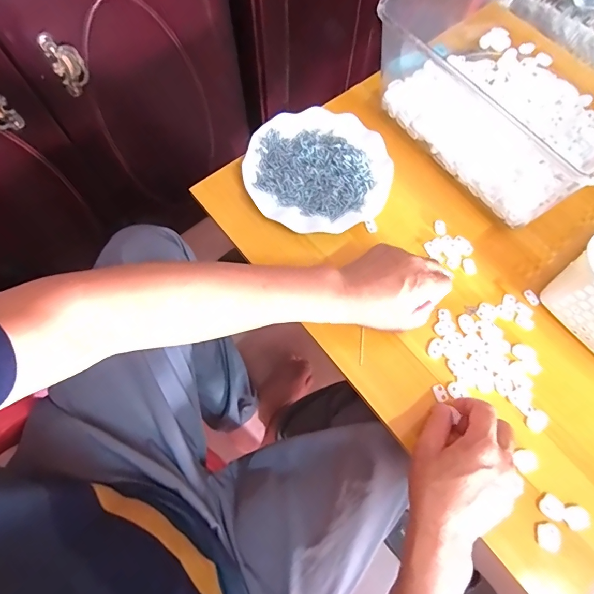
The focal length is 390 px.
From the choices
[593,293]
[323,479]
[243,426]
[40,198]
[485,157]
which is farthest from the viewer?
[243,426]

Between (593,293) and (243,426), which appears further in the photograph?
(243,426)

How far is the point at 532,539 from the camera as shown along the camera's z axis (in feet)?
1.238

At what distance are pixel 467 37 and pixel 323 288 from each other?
0.493 m

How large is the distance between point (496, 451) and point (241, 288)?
261 mm

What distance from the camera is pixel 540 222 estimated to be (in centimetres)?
49.6

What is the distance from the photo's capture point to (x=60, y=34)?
0.524 m

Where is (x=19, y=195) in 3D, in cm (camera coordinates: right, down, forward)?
(-44.8, -16.4, 63.8)

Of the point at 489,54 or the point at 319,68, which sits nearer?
the point at 489,54

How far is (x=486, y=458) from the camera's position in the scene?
1.094 feet

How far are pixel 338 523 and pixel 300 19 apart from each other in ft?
2.642

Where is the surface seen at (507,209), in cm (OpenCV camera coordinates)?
(25.1, -10.4, 47.0)

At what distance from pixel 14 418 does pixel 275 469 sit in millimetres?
304

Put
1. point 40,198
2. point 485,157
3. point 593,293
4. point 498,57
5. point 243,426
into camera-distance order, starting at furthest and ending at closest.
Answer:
point 243,426, point 40,198, point 498,57, point 485,157, point 593,293

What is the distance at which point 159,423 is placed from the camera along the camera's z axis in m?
0.478

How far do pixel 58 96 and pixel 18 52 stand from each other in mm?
77

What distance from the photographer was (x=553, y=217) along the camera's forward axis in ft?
1.627

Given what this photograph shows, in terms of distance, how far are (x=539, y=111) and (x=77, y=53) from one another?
25.21 inches

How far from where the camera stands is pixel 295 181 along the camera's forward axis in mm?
493

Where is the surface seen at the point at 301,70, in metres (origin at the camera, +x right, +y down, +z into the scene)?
(0.009, -0.466, 0.812)

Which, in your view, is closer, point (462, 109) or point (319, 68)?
point (462, 109)

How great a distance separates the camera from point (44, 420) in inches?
16.79

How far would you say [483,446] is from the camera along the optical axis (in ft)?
1.107
